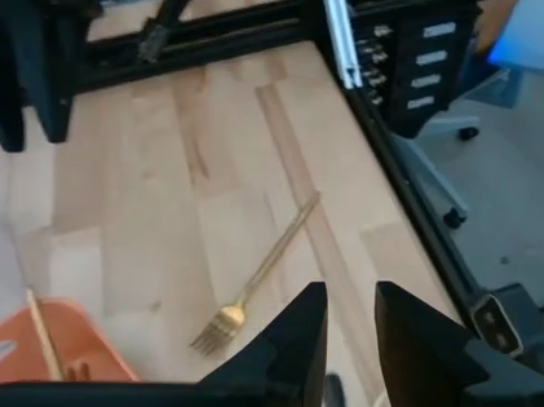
If someone wants the gripper to back off from the gold fork at column 221, row 330, which way, right or left, should they move it in the camera's view?
a. left
b. right
Answer: b
Would telling the robot to swing its gripper leftward in the camera frame send it toward it or away from it, with respect to the gold fork at column 221, row 330?
a. toward it
b. away from it
Answer: a
